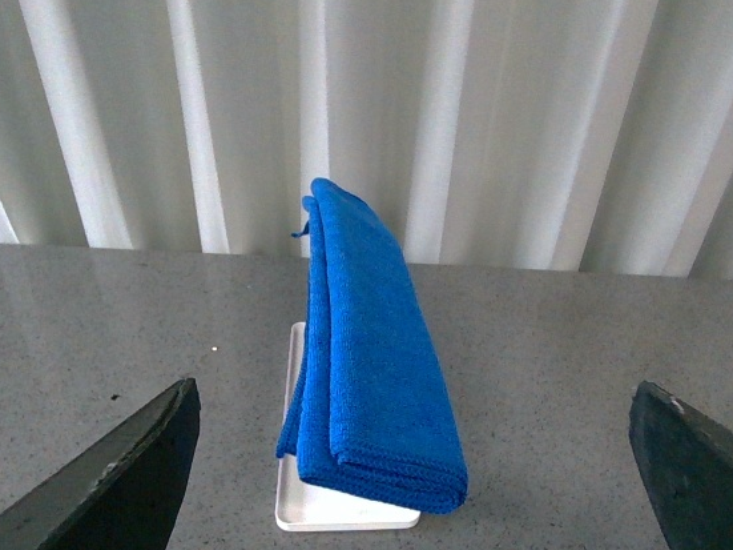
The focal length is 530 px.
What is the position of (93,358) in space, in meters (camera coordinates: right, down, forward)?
(-0.278, 0.086, 0.535)

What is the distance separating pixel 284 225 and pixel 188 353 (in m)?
0.268

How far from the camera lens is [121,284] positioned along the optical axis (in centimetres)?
66.2

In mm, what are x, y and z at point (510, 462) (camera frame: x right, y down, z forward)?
(121, 158, 442)

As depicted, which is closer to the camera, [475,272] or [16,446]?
[16,446]

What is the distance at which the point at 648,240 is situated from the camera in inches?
28.11

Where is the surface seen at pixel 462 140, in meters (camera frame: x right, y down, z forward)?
(0.114, -0.160, 0.640)

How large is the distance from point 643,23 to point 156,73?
1.794 feet

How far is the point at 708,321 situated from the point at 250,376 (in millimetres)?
547

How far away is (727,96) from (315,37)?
0.457m

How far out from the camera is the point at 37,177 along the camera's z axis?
2.364ft

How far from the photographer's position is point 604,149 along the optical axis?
64.4cm

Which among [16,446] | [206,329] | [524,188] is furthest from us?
[524,188]

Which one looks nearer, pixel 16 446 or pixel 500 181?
pixel 16 446

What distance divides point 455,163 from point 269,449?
40.0 cm

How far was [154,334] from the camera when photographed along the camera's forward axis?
574 millimetres

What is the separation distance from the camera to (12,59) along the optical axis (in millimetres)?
634

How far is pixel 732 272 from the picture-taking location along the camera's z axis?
756 mm

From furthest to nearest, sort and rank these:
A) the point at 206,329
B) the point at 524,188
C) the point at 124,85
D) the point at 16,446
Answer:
the point at 524,188 > the point at 124,85 > the point at 206,329 > the point at 16,446

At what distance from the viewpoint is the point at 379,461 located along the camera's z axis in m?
0.271

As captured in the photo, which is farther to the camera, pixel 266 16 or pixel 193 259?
pixel 193 259

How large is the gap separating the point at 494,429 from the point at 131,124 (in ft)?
1.826

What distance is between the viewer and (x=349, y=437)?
26.6 cm
